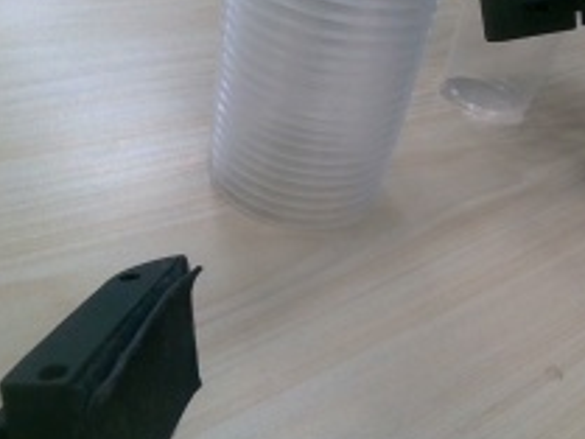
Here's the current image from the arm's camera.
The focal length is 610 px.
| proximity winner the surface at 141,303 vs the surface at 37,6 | the surface at 141,303 |
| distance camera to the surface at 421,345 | 19.5 centimetres |
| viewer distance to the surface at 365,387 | 18.0 centimetres |
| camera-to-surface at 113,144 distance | 25.1 centimetres |
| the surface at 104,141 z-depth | 25.1 centimetres |
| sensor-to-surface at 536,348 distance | 20.1 centimetres |
